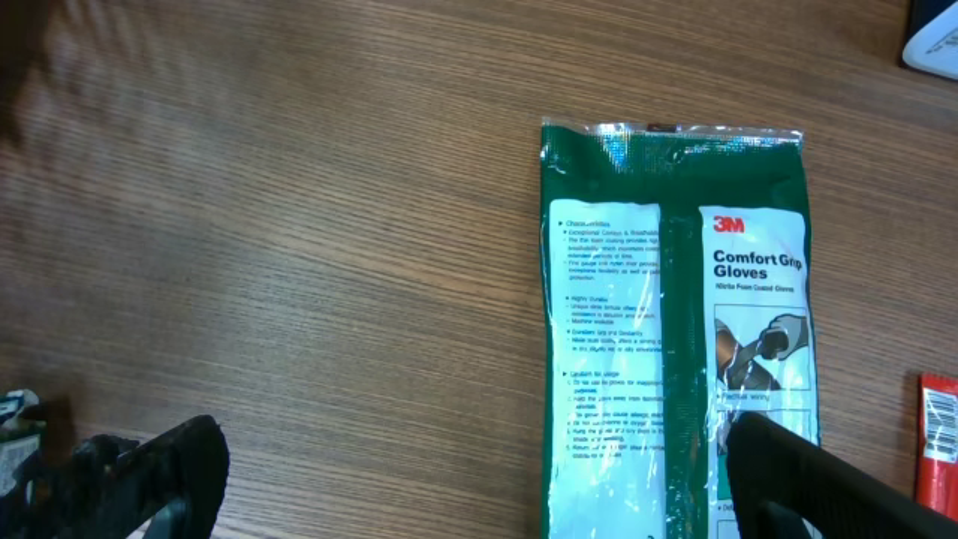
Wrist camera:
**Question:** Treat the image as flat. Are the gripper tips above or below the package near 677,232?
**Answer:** below

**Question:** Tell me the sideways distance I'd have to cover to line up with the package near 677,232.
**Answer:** right: 0.094 m

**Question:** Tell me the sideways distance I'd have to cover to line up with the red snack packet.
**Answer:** right: 0.216 m

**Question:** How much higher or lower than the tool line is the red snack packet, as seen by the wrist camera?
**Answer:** down: 0.123 m

